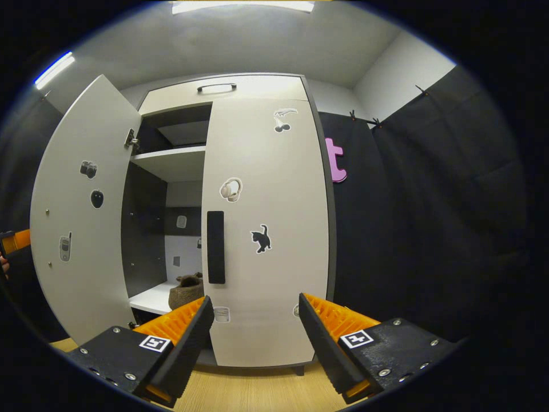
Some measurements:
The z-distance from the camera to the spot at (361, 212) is 855mm.
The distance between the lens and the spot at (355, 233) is 828mm.
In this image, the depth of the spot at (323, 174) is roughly 378mm.
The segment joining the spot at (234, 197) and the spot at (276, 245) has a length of 133mm.
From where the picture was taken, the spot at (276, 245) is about 338mm away.
